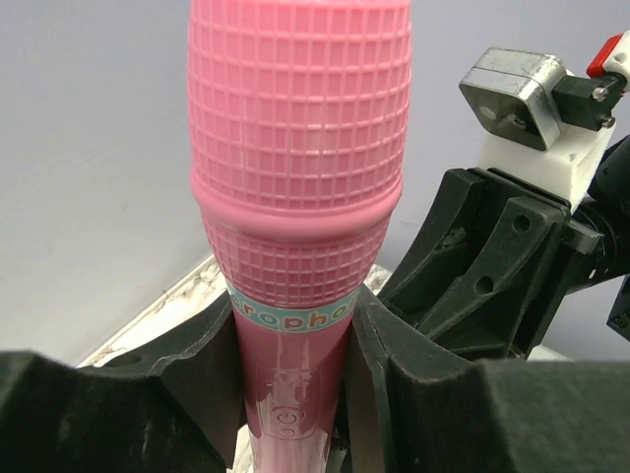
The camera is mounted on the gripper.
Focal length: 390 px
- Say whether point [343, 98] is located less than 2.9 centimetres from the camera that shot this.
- no
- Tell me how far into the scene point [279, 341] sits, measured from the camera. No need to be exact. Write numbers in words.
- ten centimetres
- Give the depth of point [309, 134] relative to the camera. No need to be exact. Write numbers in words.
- six centimetres
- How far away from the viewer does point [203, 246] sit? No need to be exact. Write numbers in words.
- sixty-one centimetres
